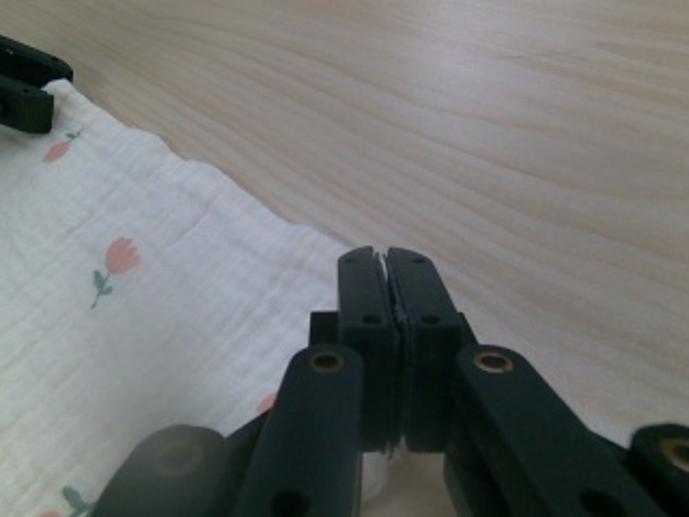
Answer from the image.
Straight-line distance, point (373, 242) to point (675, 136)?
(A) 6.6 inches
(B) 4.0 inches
B
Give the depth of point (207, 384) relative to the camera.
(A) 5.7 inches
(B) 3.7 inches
A
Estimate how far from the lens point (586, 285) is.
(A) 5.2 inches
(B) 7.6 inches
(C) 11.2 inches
A
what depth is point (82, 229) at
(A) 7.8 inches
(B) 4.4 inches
A
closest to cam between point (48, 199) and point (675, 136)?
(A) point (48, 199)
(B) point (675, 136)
B
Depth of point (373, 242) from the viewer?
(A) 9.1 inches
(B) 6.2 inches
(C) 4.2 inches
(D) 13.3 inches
B
